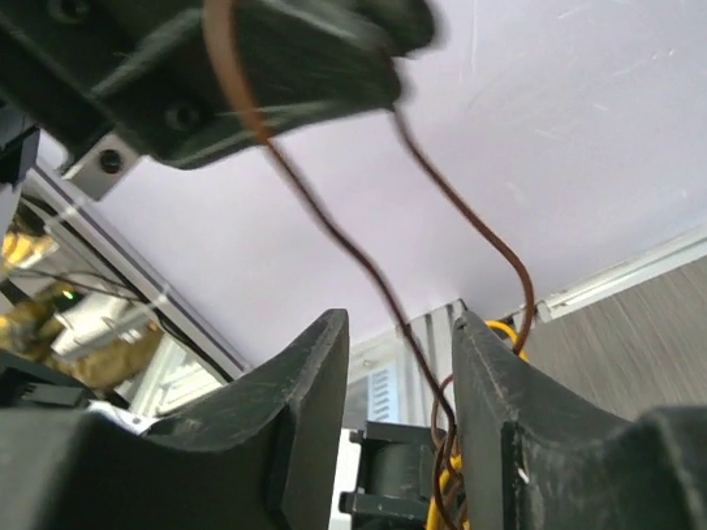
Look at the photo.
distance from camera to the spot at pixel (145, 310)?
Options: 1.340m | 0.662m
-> 0.662m
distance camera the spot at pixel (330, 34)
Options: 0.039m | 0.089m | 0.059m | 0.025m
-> 0.089m
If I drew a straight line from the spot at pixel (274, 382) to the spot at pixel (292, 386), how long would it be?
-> 0.004m
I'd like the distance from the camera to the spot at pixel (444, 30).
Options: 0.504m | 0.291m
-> 0.504m
